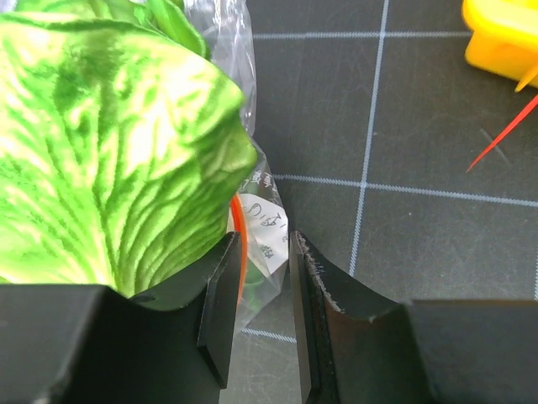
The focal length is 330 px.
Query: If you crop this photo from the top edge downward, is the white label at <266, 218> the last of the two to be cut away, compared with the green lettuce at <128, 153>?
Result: yes
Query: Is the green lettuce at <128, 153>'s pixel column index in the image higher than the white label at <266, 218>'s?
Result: no
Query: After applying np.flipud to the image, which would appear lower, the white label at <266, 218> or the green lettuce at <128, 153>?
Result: the green lettuce
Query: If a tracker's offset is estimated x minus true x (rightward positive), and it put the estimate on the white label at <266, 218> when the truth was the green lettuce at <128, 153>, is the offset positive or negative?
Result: positive
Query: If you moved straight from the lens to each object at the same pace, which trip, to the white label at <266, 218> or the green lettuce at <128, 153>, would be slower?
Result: the white label
